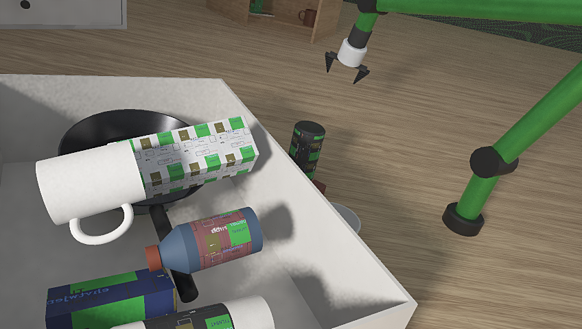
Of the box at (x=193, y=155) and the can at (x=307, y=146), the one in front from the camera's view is the box.
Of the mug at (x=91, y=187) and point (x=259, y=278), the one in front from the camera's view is the mug at (x=91, y=187).
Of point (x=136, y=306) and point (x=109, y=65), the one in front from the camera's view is point (x=136, y=306).
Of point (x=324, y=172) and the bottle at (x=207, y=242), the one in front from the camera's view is the bottle at (x=207, y=242).
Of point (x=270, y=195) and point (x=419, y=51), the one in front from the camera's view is point (x=270, y=195).
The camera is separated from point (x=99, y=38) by 141.2 cm.
